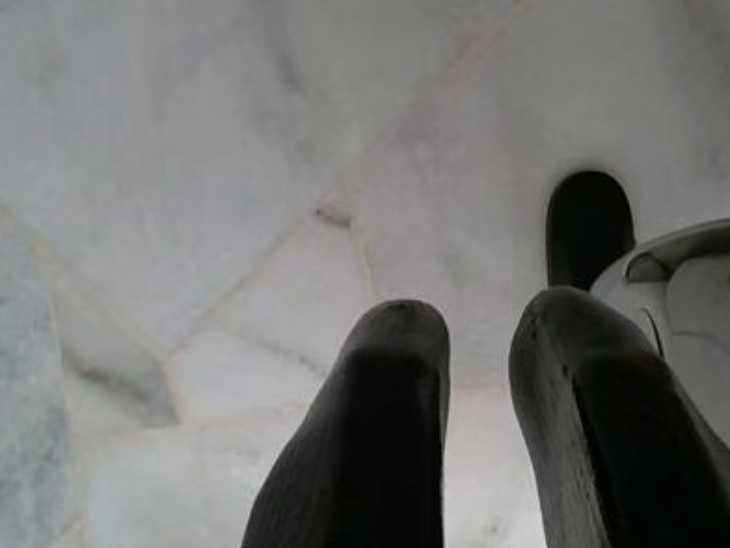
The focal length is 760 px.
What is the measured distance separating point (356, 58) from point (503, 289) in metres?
0.240

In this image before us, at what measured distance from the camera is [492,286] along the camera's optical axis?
65.2 centimetres

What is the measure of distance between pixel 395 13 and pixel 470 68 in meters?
0.081

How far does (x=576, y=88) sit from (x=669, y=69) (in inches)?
3.14

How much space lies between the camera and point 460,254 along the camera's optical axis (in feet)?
2.147

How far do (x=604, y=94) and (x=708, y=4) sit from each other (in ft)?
0.373

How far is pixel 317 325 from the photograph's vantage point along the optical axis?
2.239ft

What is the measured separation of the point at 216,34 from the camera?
0.682 m

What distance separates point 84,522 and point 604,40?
0.651m

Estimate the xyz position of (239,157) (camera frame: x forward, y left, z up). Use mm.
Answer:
(680, 110, 103)

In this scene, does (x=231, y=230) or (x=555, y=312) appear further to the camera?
(x=231, y=230)

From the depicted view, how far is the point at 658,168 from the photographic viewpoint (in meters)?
0.628

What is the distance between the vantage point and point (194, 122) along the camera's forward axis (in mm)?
685

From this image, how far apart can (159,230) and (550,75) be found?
0.373m

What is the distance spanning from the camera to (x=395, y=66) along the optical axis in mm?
663

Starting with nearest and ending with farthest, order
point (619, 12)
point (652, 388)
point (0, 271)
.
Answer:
1. point (652, 388)
2. point (619, 12)
3. point (0, 271)

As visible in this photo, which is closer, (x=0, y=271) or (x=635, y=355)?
(x=635, y=355)

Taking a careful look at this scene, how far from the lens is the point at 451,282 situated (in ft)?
2.158

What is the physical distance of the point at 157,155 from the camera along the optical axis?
0.693 m

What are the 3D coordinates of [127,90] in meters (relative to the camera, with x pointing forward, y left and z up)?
(0.693, 0.210, 0.164)

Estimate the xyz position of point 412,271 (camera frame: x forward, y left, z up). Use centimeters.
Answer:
(66.3, -4.3, 0.3)

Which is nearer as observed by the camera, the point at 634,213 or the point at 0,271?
the point at 634,213

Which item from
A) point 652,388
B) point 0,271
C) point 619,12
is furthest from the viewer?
point 0,271
